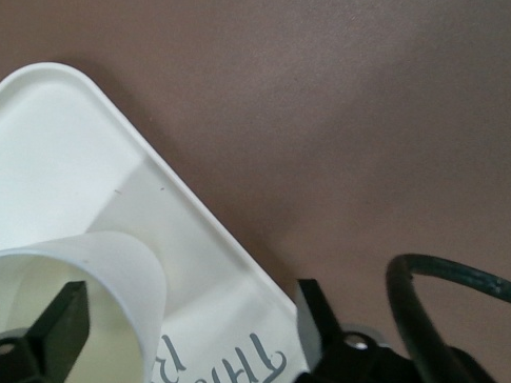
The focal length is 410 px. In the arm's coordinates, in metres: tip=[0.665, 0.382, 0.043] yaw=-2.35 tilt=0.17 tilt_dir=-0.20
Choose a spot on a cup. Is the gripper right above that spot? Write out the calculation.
Cup: at (116, 271)
Going straight down, the gripper lands at: (204, 263)
Error right in the picture ≈ -0.023 m
Error up in the picture ≈ 0.014 m
Picture right, in the arm's axes = (cos(yaw), sin(yaw)) = (cos(-2.35), sin(-2.35)) = (-0.703, -0.711)
Picture up, in the arm's axes = (-sin(yaw), cos(yaw)) = (0.711, -0.703)
Move = error right × picture right + error up × picture up = -0.023 × (-0.703, -0.711) + 0.014 × (0.711, -0.703) = (0.026, 0.007) m
Target = tip + move = (0.665, 0.382) + (0.026, 0.007) = (0.691, 0.389) m
Distance to move = √(0.026² + 0.007²) = 0.027 m
Lined up (within 0.02 m)? 0.027 ≥ 0.02, so no
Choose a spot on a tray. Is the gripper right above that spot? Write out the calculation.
Tray: at (38, 152)
Going straight down, the gripper lands at: (204, 263)
Error right in the picture ≈ -0.085 m
Error up in the picture ≈ 0.058 m
Picture right, in the arm's axes = (cos(yaw), sin(yaw)) = (cos(-2.35), sin(-2.35)) = (-0.703, -0.711)
Picture up, in the arm's axes = (-sin(yaw), cos(yaw)) = (0.711, -0.703)
Move = error right × picture right + error up × picture up = -0.085 × (-0.703, -0.711) + 0.058 × (0.711, -0.703) = (0.101, 0.020) m
Target = tip + move = (0.665, 0.382) + (0.101, 0.020) = (0.766, 0.402) m
Distance to move = √(0.101² + 0.020²) = 0.103 m
Lined up (within 0.02 m)? 0.103 ≥ 0.02, so no
